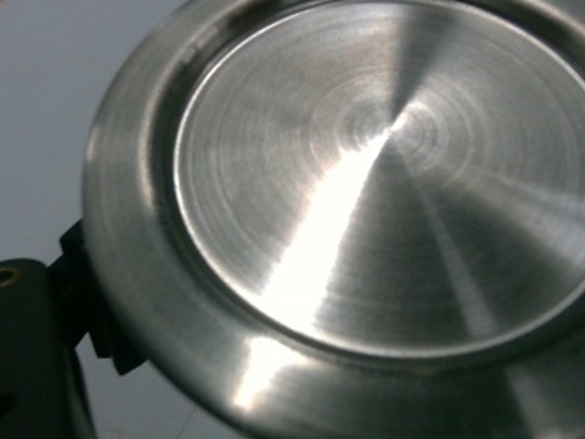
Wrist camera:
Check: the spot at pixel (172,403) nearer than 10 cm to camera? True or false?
false
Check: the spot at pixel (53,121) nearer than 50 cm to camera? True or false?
true
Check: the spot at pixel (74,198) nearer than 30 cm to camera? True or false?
true
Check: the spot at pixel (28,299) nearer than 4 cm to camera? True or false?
false
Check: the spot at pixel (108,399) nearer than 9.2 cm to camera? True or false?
false
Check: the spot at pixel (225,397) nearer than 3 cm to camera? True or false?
false
